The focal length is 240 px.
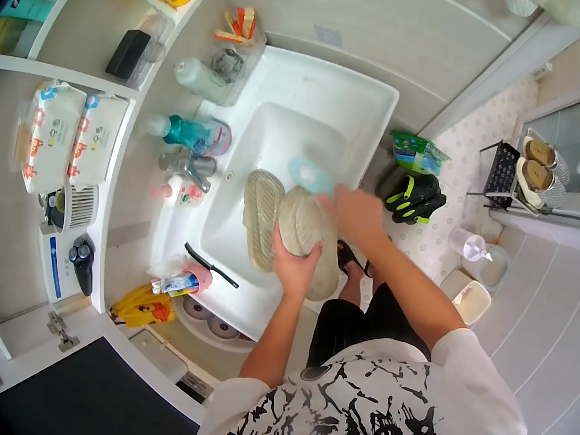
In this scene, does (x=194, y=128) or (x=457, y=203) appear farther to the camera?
(x=457, y=203)

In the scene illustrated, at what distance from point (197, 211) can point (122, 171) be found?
0.942 ft

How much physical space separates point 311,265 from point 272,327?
0.158m

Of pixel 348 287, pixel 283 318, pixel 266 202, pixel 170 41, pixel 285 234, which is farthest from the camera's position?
pixel 348 287

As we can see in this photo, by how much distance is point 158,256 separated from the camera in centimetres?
69.7

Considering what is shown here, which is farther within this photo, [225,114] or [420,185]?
[420,185]

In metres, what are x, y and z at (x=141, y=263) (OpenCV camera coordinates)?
(-0.500, 0.155, 0.672)

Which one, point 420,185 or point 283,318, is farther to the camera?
point 420,185

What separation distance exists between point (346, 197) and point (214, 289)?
519mm

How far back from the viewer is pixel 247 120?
2.040ft

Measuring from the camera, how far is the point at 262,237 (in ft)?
2.218

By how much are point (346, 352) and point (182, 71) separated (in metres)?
0.742

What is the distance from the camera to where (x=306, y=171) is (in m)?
0.471

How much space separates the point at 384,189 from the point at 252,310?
0.841 m

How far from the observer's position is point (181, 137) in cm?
48.5

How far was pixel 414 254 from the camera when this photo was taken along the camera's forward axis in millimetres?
1305

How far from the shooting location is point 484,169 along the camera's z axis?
1098 millimetres

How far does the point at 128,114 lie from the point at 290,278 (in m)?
0.445

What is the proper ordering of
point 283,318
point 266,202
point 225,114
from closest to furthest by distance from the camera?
point 283,318 < point 225,114 < point 266,202

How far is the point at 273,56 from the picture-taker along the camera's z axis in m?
0.569

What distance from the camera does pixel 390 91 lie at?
1.556 ft

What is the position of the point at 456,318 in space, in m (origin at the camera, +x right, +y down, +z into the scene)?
(0.287, 0.180, 0.308)

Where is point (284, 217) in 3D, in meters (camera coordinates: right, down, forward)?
(-0.012, -0.001, 0.488)
